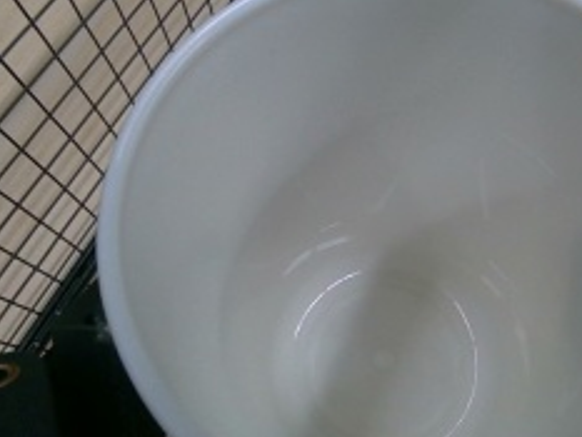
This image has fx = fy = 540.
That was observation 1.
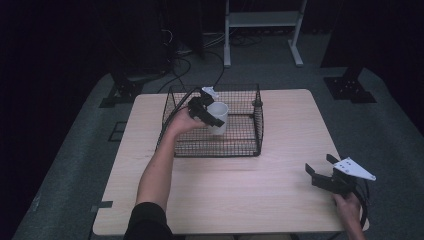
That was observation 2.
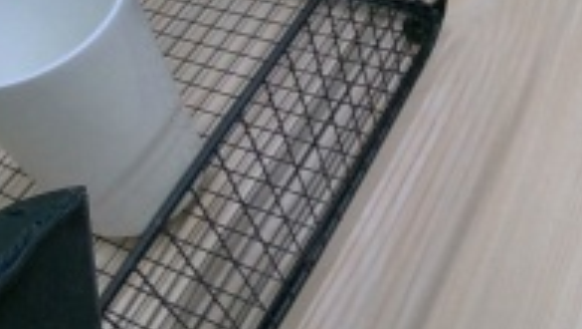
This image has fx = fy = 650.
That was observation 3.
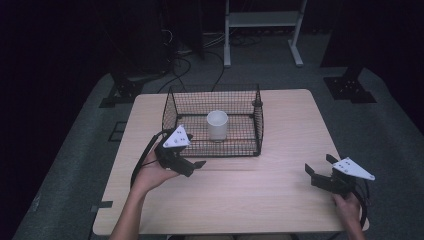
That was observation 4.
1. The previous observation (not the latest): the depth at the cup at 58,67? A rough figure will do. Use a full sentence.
Along the camera's viewing axis, the cup at 58,67 is 8 inches out.
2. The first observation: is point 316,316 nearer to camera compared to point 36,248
yes
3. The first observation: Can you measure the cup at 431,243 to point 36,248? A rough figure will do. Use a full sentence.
Between the cup at 431,243 and point 36,248, the distance is 7 inches.
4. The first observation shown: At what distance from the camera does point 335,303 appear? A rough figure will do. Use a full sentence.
The photo places point 335,303 at a depth of 4 inches.
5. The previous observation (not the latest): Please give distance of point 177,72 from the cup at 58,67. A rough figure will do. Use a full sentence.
Point 177,72 and the cup at 58,67 are 6 inches apart.
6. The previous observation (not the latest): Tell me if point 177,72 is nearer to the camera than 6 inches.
no
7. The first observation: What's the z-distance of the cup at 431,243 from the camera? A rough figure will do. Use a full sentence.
The cup at 431,243 appears at a camera distance of 4 inches.
